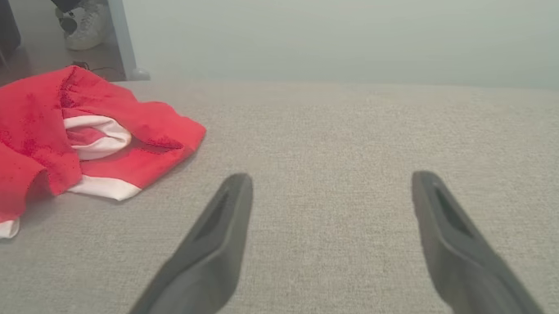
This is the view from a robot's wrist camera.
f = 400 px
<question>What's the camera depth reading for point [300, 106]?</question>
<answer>Point [300, 106] sits about 46.2 cm away.</answer>
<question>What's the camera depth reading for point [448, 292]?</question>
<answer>Point [448, 292] sits about 7.7 cm away.</answer>
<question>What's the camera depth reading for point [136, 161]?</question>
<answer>Point [136, 161] sits about 36.6 cm away.</answer>
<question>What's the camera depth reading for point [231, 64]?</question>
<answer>Point [231, 64] sits about 86.2 cm away.</answer>
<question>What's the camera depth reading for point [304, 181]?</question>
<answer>Point [304, 181] sits about 33.9 cm away.</answer>
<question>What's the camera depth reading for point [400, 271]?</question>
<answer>Point [400, 271] sits about 26.1 cm away.</answer>
